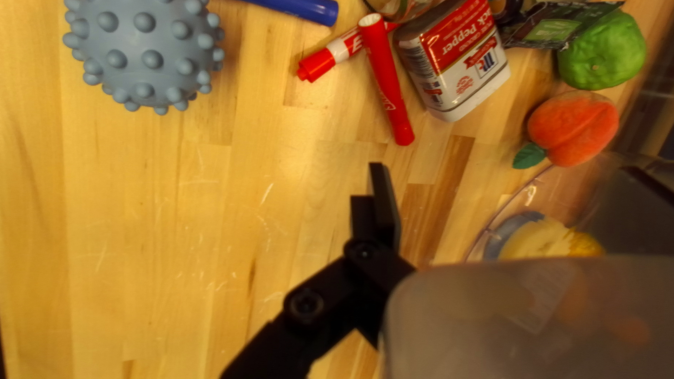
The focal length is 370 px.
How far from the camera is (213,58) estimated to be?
205 millimetres

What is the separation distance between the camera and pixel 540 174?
446 millimetres

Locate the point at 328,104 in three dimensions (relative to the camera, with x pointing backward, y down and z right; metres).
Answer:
(-0.304, -0.068, -0.005)

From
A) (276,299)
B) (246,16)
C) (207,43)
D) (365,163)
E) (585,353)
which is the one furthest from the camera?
(276,299)

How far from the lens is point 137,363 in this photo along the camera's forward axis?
1.083 feet

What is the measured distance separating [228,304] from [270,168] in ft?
0.449

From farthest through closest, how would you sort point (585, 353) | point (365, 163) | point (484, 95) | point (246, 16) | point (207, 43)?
point (365, 163) → point (484, 95) → point (246, 16) → point (207, 43) → point (585, 353)

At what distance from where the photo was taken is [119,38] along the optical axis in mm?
174

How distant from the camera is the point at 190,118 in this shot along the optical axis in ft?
0.871

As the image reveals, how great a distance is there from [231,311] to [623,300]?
0.331 meters

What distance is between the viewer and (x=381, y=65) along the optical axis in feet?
0.904

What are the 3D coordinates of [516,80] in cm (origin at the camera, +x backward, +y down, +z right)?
(-37.7, -10.8, 18.5)

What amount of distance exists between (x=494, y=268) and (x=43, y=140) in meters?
0.272

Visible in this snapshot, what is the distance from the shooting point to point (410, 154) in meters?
0.360

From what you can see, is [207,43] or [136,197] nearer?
[207,43]

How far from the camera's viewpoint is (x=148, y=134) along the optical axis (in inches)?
10.16

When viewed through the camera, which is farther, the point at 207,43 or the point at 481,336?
the point at 207,43

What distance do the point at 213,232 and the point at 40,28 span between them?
17.3cm

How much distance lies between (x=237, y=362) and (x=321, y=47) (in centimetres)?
24.8

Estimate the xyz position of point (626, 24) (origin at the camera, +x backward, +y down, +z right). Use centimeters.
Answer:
(-32.7, -14.4, 25.7)

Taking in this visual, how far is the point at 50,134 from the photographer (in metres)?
0.235

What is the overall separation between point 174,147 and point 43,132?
0.251 feet

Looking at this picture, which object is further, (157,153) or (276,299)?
(276,299)
